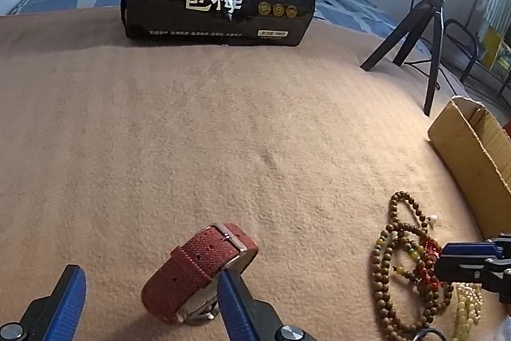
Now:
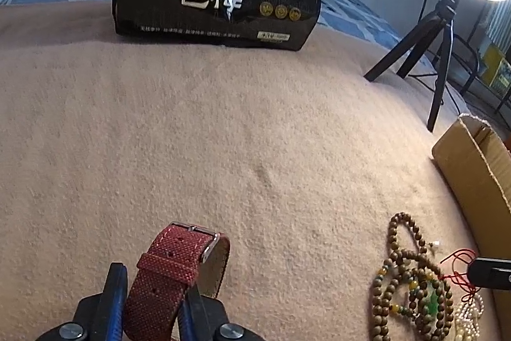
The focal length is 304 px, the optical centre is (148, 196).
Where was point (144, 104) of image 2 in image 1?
[159, 101]
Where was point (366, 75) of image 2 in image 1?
[362, 65]
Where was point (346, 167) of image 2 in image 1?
[344, 150]
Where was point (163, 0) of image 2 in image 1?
[169, 5]
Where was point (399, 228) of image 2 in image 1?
[399, 205]
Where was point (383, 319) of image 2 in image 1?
[384, 286]
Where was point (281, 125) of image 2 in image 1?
[283, 115]
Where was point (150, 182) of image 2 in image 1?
[170, 168]
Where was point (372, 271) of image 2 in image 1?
[372, 241]
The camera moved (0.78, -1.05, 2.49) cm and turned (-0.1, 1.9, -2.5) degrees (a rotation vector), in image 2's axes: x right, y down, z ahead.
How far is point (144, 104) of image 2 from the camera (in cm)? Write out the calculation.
Match in image 1: (159, 101)
Lens distortion: small
With the camera's turn undone = (159, 101) rotated by (0.1, -1.9, 2.5) degrees = (153, 101)
Disparity in x = 153 - 144 = 9 px, too small to triangulate
Estimated depth: about 23.3 cm
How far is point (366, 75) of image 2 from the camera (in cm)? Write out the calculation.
Match in image 1: (362, 65)
Lens distortion: too large to triangulate
Estimated depth: about 31.6 cm
